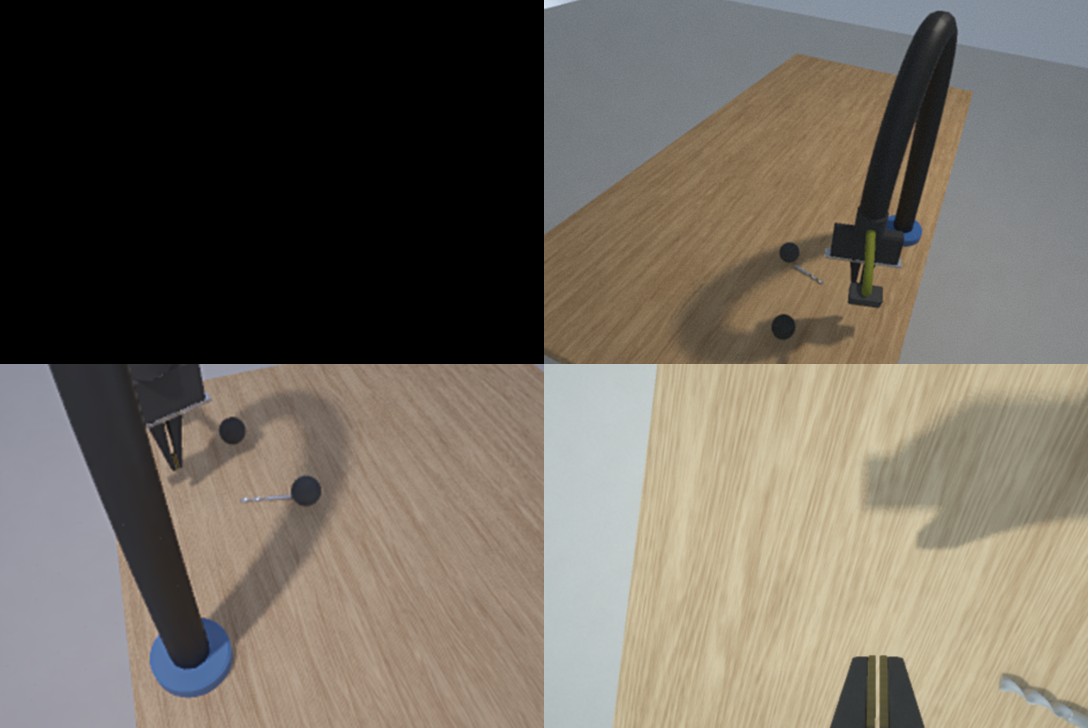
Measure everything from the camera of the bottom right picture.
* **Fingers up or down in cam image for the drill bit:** down
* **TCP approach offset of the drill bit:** 5.0 cm
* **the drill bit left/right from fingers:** right: 9.2 cm
